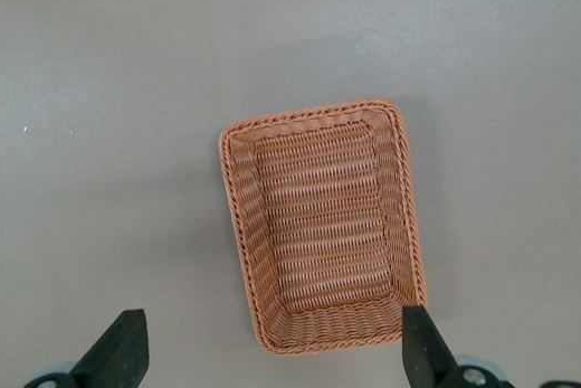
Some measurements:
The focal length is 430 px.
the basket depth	24.9 inches
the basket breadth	9.6 inches
